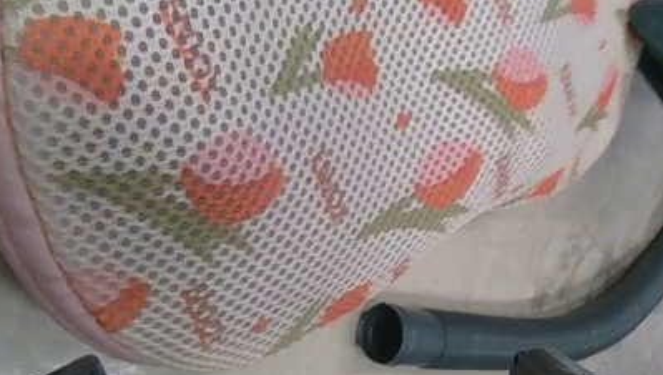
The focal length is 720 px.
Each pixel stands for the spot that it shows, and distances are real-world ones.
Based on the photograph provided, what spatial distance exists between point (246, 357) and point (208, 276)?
1.37 inches

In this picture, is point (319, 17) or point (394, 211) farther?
point (394, 211)

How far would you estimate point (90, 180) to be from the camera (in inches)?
6.24

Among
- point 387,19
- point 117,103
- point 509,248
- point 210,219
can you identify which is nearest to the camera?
point 117,103

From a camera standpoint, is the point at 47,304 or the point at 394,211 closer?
the point at 47,304

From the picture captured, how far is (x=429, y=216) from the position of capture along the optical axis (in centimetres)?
22.5

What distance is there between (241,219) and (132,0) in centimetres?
5.7

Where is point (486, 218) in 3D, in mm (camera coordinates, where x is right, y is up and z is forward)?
(73, -15, 333)

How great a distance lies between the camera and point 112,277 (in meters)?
0.170

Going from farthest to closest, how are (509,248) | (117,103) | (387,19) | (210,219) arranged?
(509,248)
(387,19)
(210,219)
(117,103)

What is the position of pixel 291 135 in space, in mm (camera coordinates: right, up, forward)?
(-10, 13, 182)

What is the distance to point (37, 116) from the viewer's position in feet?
0.488

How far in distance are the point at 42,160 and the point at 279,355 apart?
4.99 inches

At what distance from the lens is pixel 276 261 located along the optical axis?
19.2cm

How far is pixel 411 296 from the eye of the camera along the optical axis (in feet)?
0.985

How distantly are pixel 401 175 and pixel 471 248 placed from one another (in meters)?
0.128

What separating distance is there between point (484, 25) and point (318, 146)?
0.080m

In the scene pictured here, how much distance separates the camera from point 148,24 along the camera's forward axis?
15.8cm

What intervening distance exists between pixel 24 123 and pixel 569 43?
0.198 m

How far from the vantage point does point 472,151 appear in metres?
0.233

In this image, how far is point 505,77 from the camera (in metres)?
0.241

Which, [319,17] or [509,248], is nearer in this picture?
[319,17]

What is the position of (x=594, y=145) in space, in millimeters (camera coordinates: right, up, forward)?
(111, 18, 299)
